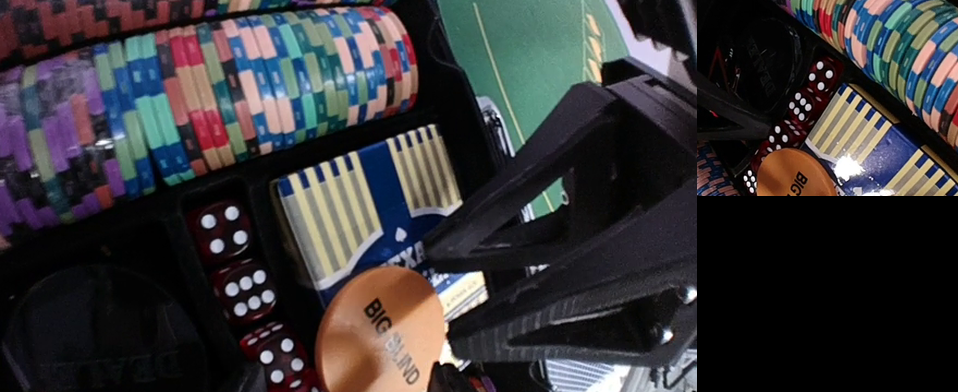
Find the depth of point <780, 143>.
Answer:
12.9 centimetres
i need the depth for point <891, 21>
Answer:
7.7 centimetres
How far apart, point to point, are point <780, 143> and point <881, 41>?
Answer:
7.8 centimetres
Depth estimate for point <877, 140>, please.
Answer:
9.2 centimetres
How far does point <849, 110> lie from the point of view of this shot?
Answer:
9.9 centimetres
How far from point <849, 110> is point <891, 21>?
Answer:
3.8 centimetres
How far would I have to move to get from point <877, 140> to point <886, 156> in a straight line?
Answer:
0.7 centimetres
